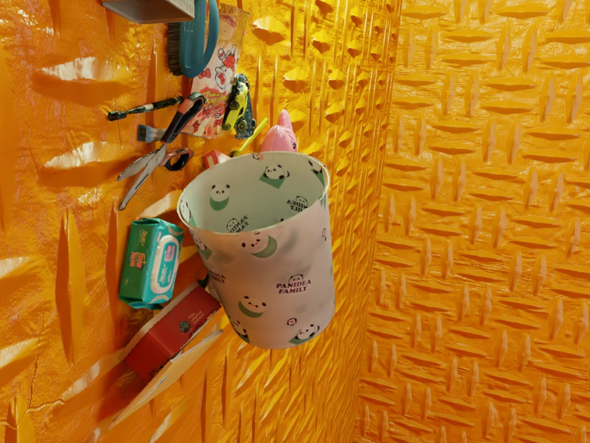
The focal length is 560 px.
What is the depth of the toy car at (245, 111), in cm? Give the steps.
Edges: (236, 74), (246, 138)
True span: about 12.0 cm
Span in pixels = sqrt((246 - 236)^2 + (138 - 74)^2) = 65 px
Depth = focal length * true span / span in pixels = 560 * 12.0 / 65 = 103.4 cm
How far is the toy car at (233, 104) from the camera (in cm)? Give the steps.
Edges: (243, 81), (229, 130)
True span: about 8.8 cm
Span in pixels = sqrt((243 - 229)^2 + (130 - 81)^2) = 51 px
Depth = focal length * true span / span in pixels = 560 * 8.8 / 51 = 96.6 cm
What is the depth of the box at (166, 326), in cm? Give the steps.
Edges: (131, 369), (208, 292)
True span: about 16.6 cm
Span in pixels = sqrt((208 - 131)^2 + (369 - 292)^2) = 109 px
Depth = focal length * true span / span in pixels = 560 * 16.6 / 109 = 85.3 cm
